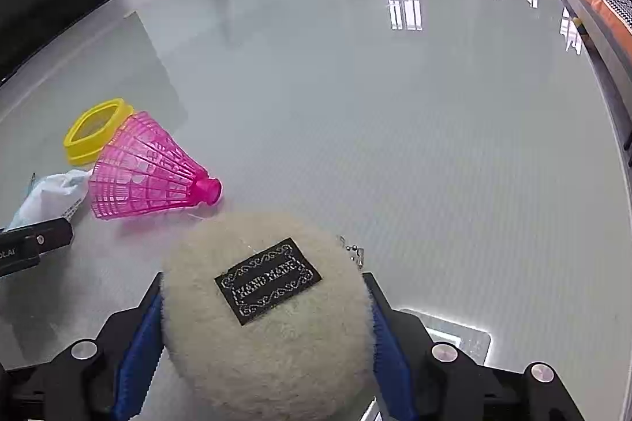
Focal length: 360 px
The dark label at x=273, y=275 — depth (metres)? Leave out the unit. 0.096
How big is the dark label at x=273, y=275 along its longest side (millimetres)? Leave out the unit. 25
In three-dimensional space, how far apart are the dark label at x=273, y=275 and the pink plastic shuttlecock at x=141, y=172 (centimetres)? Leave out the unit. 12.1
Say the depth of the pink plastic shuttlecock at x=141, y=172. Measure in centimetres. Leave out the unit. 18.7
